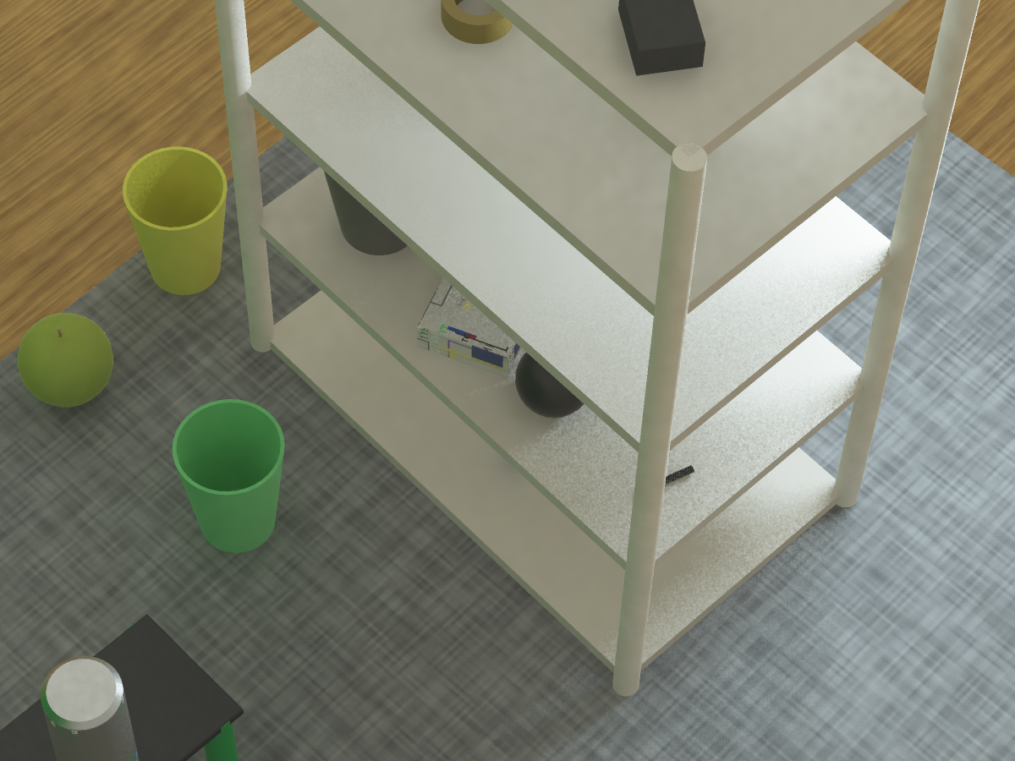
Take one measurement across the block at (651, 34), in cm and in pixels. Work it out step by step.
True span ≈ 4.2 cm
Edges: (626, 38), (700, 28)
Apparent span = √((700 − 626)² + (38 − 28)²) = 75 px
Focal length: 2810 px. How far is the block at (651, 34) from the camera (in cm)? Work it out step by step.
Distance = focal length × true span ÷ apparent span = 2810 × 4.2 ÷ 75 = 157.4 cm
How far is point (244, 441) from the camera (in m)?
2.166
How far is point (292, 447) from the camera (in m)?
2.239
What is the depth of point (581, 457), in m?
2.036
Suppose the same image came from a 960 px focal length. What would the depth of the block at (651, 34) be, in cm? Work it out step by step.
Distance = focal length × true span ÷ apparent span = 960 × 4.2 ÷ 75 = 53.8 cm
